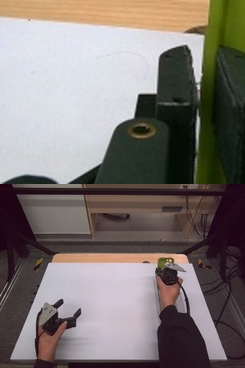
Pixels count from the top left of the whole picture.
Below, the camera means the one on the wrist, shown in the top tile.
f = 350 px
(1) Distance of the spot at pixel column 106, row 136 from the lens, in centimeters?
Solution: 20 cm
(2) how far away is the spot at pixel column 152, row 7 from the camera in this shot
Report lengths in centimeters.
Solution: 32 cm
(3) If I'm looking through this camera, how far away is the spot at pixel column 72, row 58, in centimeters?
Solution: 26 cm
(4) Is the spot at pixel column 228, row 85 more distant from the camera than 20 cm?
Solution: no
